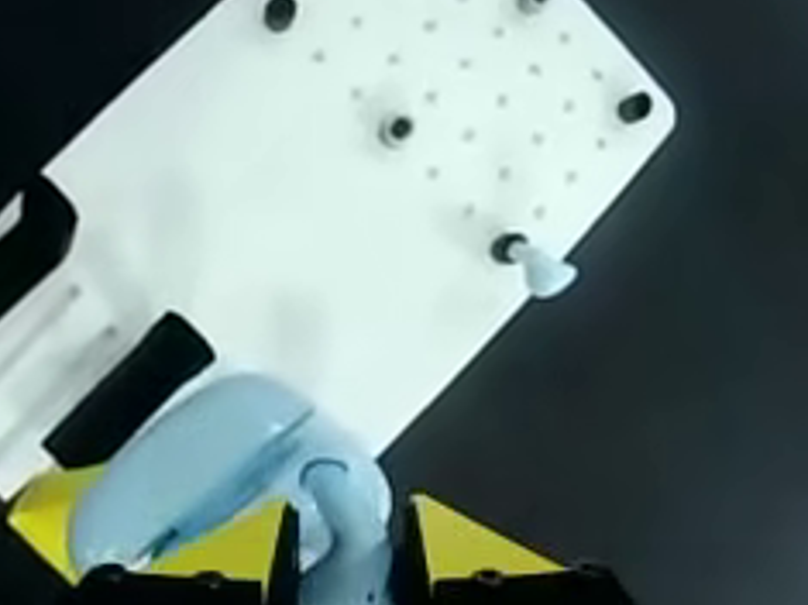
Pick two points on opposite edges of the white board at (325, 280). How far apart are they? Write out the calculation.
Real span ≈ 15.8 cm
Endpoints: (131, 86), (437, 392)
Span in pixels = √((437 − 131)² + (392 − 86)²) = 433 px
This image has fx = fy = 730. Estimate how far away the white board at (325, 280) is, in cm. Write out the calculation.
Depth = focal length × real span / span in pixels = 730 × 15.8 / 433 = 26.6 cm
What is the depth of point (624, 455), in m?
0.282
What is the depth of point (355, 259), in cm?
26.0
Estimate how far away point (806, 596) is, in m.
0.302
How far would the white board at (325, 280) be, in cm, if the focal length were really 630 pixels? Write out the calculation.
Depth = focal length × real span / span in pixels = 630 × 15.8 / 433 = 23.0 cm
